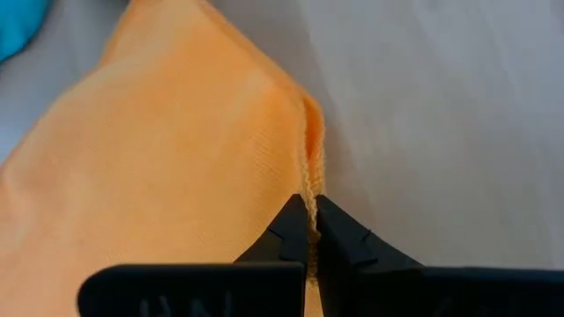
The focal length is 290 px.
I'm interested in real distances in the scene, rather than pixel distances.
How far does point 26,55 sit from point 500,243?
291 millimetres

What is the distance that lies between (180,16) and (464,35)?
140 mm

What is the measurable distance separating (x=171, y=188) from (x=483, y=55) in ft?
0.520

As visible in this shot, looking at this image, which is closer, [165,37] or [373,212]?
[373,212]

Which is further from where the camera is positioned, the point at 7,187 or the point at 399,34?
the point at 7,187

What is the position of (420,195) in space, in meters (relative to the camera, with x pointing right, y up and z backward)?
(0.057, -0.014, -0.118)

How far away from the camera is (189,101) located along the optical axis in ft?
0.496

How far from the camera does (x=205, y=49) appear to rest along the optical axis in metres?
0.149

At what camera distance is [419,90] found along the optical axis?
4.81 inches

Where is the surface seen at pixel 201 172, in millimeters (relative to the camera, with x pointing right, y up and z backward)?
(-43, -6, -148)

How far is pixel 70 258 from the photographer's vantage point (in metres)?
0.173

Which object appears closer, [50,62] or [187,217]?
[187,217]

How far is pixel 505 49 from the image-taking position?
0.377 feet

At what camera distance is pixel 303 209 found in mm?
91

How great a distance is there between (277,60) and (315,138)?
4.6 centimetres

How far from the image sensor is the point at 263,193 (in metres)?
0.135

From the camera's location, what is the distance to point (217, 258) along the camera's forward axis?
142 millimetres

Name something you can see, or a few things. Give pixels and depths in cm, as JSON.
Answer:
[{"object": "orange microfiber towel", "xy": [167, 167], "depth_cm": 15.4}]
